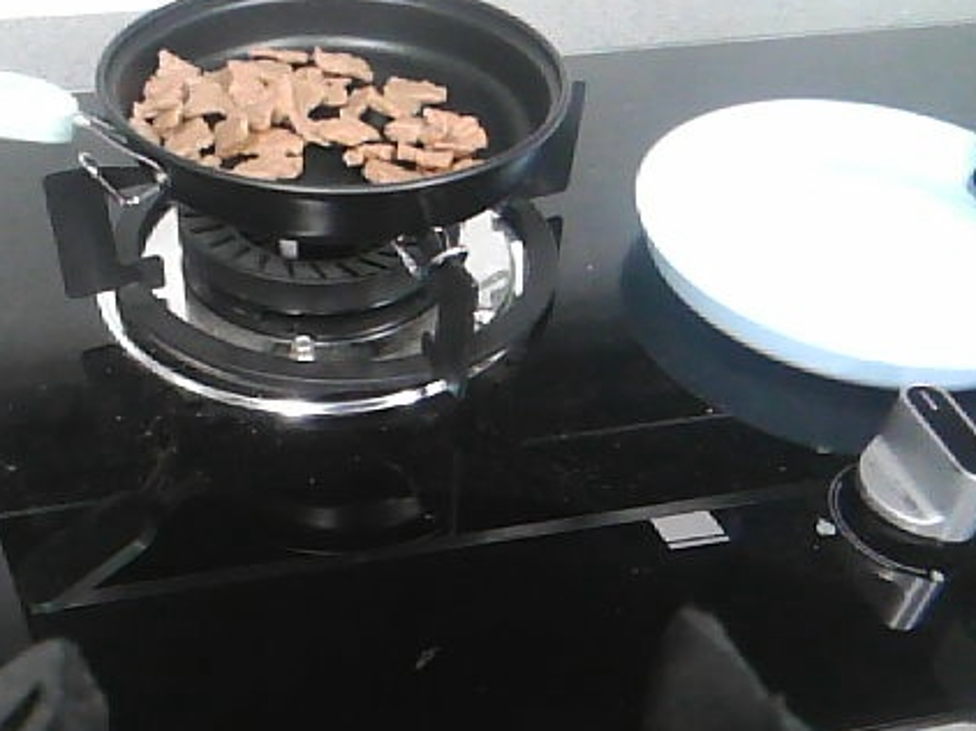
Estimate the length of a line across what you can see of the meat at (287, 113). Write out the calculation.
Actual span: about 12.5 cm
Edge pixels: (132, 107), (477, 121)
Span in pixels = sqrt((477 - 132)^2 + (121 - 107)^2) = 345 px
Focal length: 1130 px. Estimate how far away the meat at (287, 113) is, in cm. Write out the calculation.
Distance = focal length * actual span / span in pixels = 1130 * 12.5 / 345 = 40.9 cm
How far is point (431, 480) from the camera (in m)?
0.384
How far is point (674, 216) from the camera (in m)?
0.477
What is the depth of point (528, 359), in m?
0.429
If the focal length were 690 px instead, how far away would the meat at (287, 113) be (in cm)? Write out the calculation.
Distance = focal length * actual span / span in pixels = 690 * 12.5 / 345 = 25.0 cm
